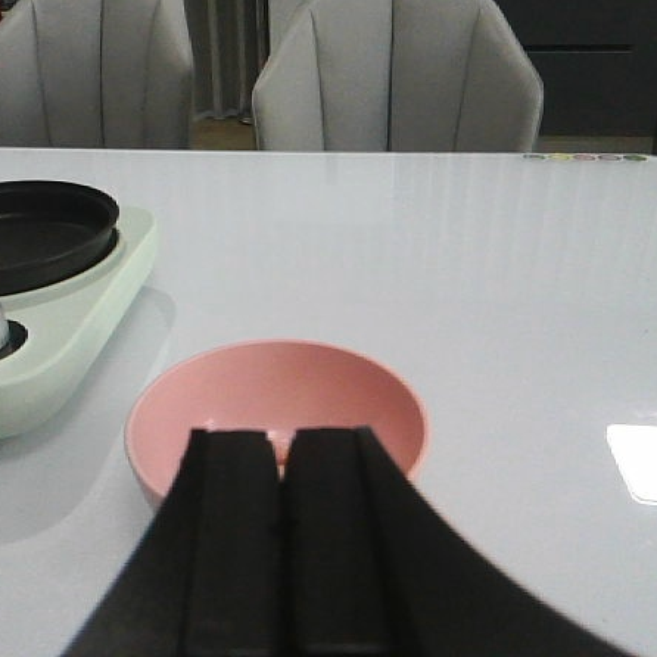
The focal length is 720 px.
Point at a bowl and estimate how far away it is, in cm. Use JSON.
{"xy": [277, 388], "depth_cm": 38.3}
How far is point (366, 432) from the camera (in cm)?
11.2
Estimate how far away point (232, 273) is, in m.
0.60
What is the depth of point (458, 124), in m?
1.26
